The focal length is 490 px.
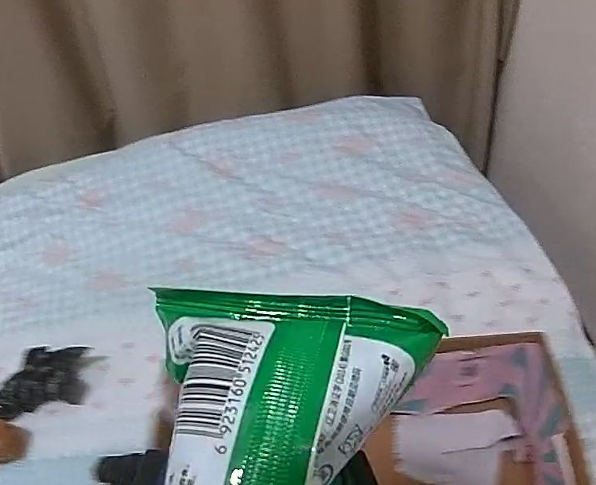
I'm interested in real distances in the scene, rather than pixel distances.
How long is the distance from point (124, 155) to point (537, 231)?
28.69 inches

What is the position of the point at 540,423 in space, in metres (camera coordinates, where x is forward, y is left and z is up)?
(0.344, -0.203, -0.136)

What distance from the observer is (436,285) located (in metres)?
0.540

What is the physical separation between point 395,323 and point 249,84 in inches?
31.76

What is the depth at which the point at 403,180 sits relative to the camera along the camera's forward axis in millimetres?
678

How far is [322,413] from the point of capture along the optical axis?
90 mm

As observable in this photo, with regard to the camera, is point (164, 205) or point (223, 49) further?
point (223, 49)

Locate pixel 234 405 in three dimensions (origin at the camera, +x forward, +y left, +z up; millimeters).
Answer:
(93, 13, -32)

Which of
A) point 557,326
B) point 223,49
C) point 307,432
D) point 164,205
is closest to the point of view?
point 307,432

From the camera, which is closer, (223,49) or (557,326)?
(557,326)

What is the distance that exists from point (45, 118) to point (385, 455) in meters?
0.782

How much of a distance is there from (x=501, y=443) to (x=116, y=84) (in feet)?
2.602

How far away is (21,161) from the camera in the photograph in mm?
805

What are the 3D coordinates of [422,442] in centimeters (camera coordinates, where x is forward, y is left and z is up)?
(39.3, -11.3, -17.0)

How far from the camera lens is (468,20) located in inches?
31.52

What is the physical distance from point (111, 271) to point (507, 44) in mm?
760

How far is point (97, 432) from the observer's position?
0.442 m

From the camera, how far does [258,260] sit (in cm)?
59.2

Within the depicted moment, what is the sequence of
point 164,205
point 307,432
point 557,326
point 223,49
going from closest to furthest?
point 307,432 → point 557,326 → point 164,205 → point 223,49

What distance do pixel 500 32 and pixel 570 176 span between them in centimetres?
28.1

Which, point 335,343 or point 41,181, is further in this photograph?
point 41,181

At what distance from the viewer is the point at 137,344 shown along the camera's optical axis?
1.707 feet

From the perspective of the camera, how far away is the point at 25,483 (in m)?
0.399
